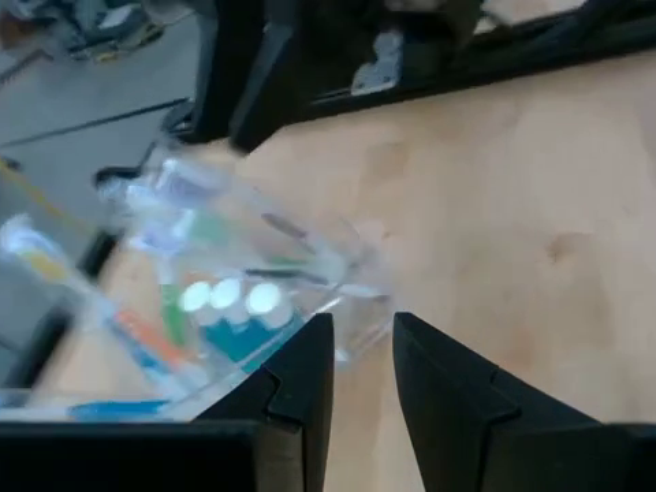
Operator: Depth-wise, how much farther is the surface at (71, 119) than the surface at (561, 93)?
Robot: Approx. 2.807 m.
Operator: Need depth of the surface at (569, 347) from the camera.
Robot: Approx. 0.274 m.
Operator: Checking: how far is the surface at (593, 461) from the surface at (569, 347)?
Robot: Approx. 0.270 m.
